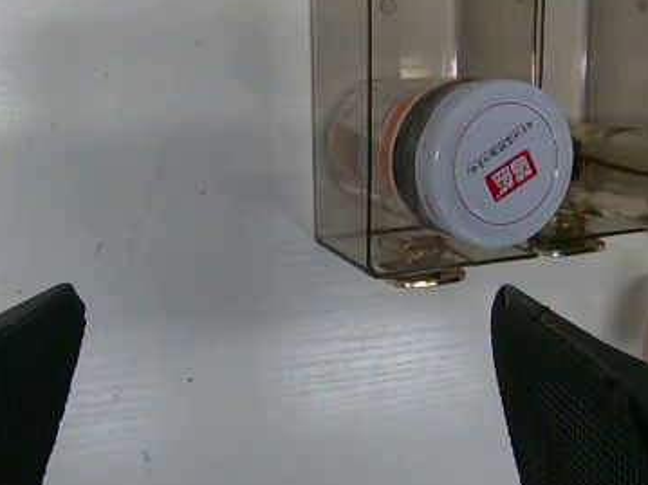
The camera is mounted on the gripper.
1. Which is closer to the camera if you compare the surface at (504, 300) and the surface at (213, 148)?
the surface at (504, 300)
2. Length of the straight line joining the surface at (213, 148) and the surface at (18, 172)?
8.1 centimetres
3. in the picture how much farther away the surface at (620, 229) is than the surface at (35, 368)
20.0 centimetres
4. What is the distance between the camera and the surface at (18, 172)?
28.2 centimetres
